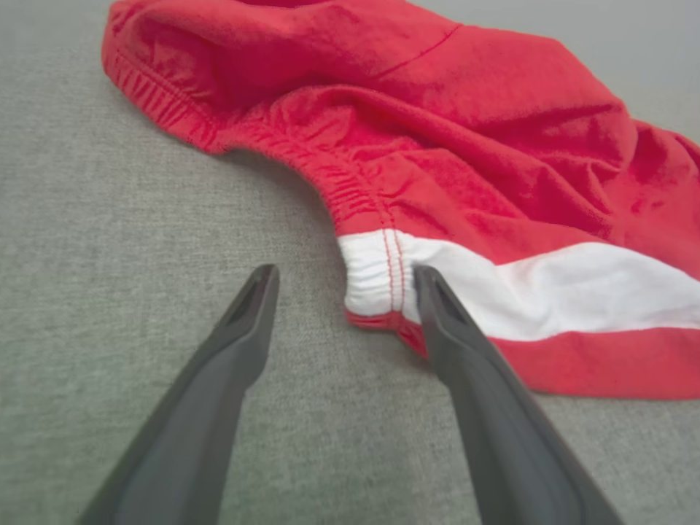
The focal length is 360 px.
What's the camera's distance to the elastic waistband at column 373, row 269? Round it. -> Approx. 10 cm
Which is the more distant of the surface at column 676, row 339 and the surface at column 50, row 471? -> The surface at column 676, row 339
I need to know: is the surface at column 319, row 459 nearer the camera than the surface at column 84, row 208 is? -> Yes
